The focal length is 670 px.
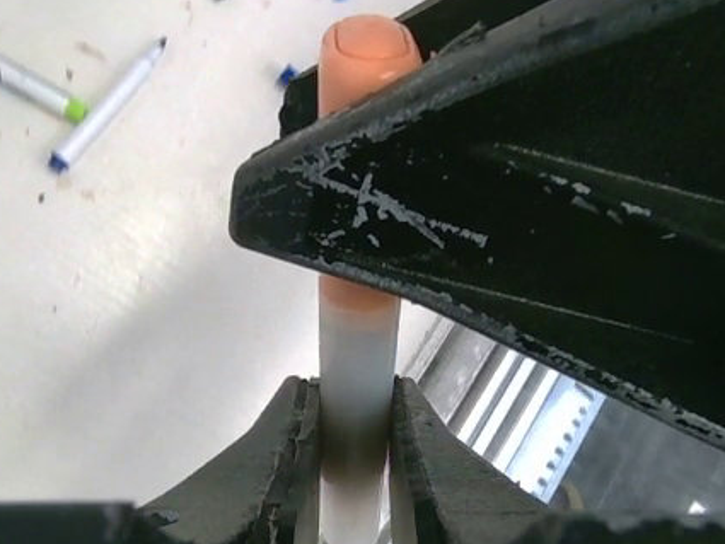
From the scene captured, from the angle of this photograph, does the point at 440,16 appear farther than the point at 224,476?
Yes

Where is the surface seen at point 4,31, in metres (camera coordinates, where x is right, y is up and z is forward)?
(-0.171, 0.115, 0.322)

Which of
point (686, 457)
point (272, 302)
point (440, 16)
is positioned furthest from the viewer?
point (686, 457)

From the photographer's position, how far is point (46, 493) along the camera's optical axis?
305 mm

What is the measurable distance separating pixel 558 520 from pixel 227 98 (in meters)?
0.351

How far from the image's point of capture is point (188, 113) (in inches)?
13.80

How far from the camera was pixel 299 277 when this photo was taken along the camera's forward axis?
1.187ft

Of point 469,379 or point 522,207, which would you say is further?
point 469,379

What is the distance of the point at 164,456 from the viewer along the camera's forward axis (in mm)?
326

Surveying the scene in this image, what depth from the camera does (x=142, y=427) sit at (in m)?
0.323

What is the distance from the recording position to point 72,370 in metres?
0.315

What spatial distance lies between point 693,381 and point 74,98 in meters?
0.313

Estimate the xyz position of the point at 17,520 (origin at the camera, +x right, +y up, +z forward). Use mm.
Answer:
(-18, -13, 33)

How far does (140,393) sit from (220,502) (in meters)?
0.267

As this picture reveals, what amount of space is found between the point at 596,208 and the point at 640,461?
1.336 feet

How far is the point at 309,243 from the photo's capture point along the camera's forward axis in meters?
0.096

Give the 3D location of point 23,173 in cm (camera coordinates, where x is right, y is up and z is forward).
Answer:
(-16.1, 4.7, 31.8)

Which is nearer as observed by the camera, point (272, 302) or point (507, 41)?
point (507, 41)

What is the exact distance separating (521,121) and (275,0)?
32.9 cm

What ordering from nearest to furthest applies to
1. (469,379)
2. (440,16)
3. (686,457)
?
(440,16) < (469,379) < (686,457)

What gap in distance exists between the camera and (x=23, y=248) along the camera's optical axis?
0.314m

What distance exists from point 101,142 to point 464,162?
0.291m

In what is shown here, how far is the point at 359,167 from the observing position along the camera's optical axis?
8.8 cm
